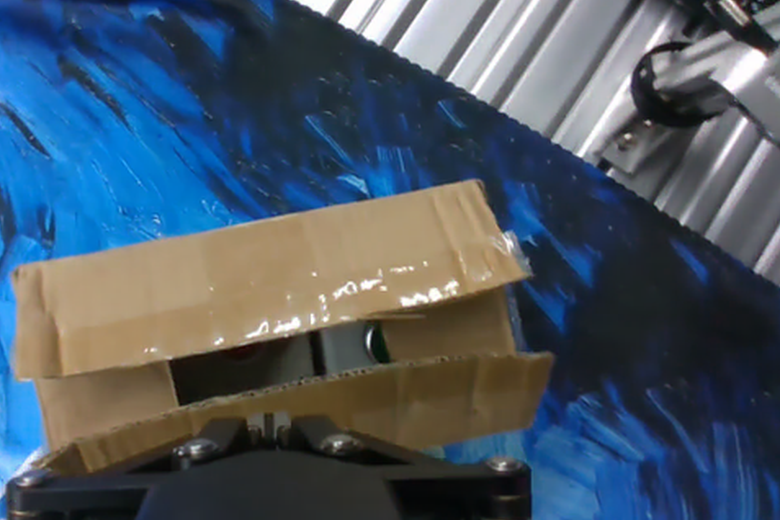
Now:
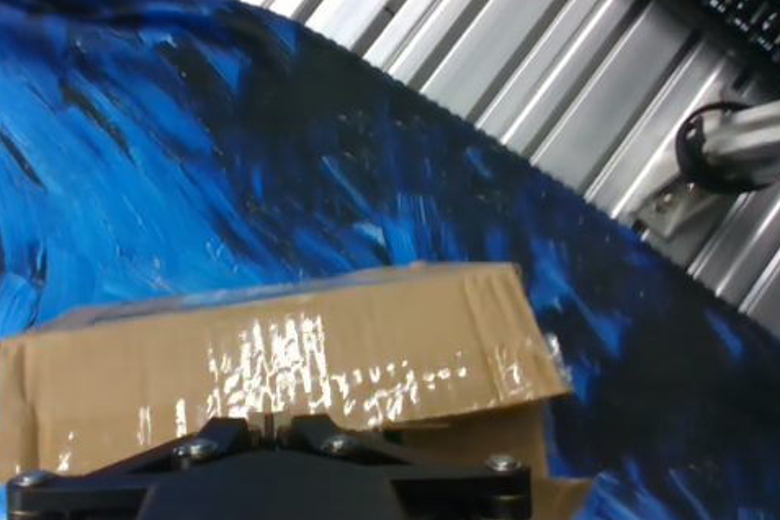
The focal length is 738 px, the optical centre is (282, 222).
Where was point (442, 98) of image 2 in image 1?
[413, 56]
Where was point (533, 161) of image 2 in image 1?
[501, 109]
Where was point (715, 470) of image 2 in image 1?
[689, 388]
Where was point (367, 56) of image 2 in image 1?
[341, 21]
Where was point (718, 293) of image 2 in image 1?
[683, 222]
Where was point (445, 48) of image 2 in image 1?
[413, 10]
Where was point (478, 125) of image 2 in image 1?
[448, 78]
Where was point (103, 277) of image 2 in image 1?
[108, 235]
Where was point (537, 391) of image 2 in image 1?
[498, 279]
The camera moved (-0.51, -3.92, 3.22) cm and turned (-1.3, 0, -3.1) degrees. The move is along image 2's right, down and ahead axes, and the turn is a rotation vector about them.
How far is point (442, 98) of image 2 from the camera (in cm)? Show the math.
In image 1: (413, 56)
Lens distortion: small
Without the rotation = (413, 56) rotated by (1.3, 0, 3.1) degrees = (423, 46)
Parallax in y = 46 - 98 = -52 px
Pixels from centre = 46 - 222 = -176 px
Depth = (focal length · move down - pixels from centre · move ahead) / parallax = (738 · (-3.92) - (-176) · 3.22) / (-52) = (-2892.96 - (-566.72)) / (-52) = -2326.24 / (-52) = 44.7 cm
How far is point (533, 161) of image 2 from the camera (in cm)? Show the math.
In image 1: (501, 109)
Lens distortion: small
Without the rotation = (501, 109) rotated by (1.3, 0, 3.1) degrees = (508, 104)
Parallax in y = 104 - 161 = -57 px
Pixels from centre = 104 - 222 = -118 px
Depth = (focal length · move down - pixels from centre · move ahead) / parallax = (738 · (-3.92) - (-118) · 3.22) / (-57) = (-2892.96 - (-379.96)) / (-57) = -2513 / (-57) = 44.1 cm
